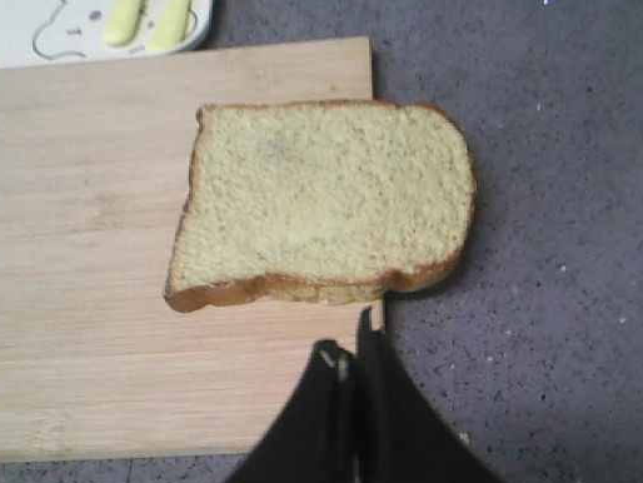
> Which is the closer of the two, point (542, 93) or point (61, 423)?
point (61, 423)
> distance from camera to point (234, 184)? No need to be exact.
approximately 31cm
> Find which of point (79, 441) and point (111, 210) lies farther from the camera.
point (111, 210)
